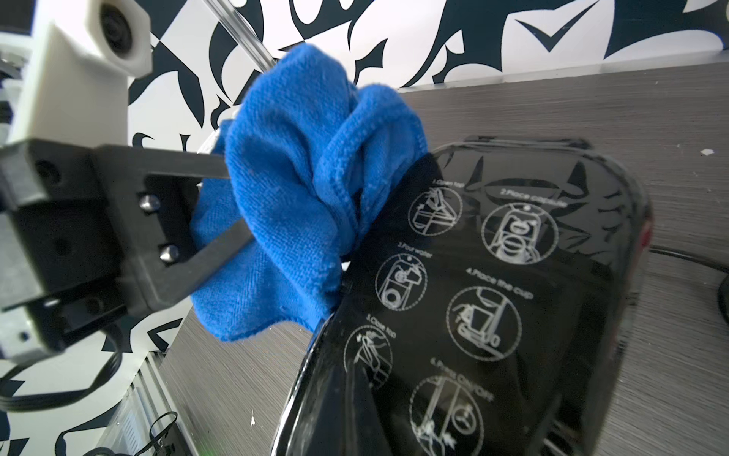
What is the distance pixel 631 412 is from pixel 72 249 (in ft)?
1.233

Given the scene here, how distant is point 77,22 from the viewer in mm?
100

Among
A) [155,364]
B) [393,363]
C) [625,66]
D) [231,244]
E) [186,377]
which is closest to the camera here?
[393,363]

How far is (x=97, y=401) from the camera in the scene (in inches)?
22.58

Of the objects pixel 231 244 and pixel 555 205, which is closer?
pixel 555 205

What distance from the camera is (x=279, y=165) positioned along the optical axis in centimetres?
9.1

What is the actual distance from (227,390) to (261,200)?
0.492m

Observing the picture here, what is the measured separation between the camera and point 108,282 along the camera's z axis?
9.9cm

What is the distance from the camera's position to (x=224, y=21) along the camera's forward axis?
575 mm

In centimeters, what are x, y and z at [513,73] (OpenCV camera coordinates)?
(26.1, -23.5, 40.9)

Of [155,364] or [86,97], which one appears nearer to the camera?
[86,97]

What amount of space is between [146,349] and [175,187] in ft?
2.371

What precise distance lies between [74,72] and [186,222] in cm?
7.0

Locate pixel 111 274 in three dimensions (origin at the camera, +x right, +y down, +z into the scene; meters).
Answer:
(-0.092, 0.016, 0.098)

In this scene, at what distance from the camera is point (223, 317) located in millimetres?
116

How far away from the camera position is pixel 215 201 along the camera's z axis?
11.3 centimetres

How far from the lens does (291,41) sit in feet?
1.893
